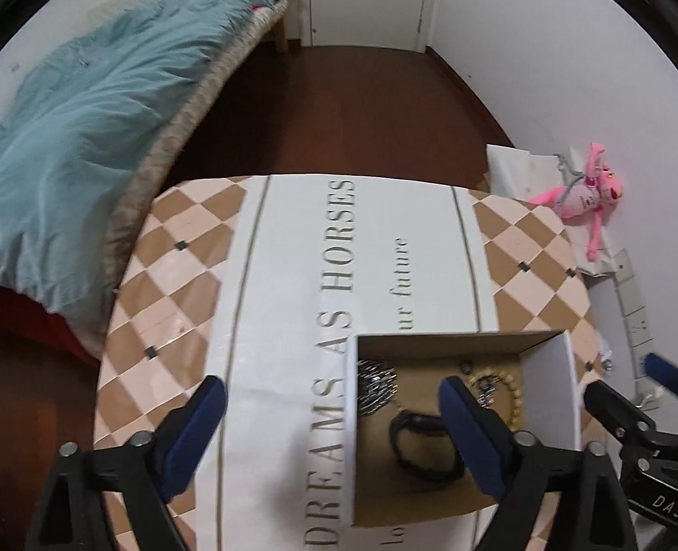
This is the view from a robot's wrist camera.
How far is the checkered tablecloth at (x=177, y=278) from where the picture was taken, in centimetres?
Approximately 26.5 cm.
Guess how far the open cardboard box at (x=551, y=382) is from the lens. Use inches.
Approximately 7.2 in.
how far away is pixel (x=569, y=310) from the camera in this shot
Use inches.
Approximately 10.3 in.
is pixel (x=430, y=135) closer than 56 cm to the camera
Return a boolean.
False
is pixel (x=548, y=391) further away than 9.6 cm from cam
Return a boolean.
True
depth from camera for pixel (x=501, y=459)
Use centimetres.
Approximately 5.9 cm.
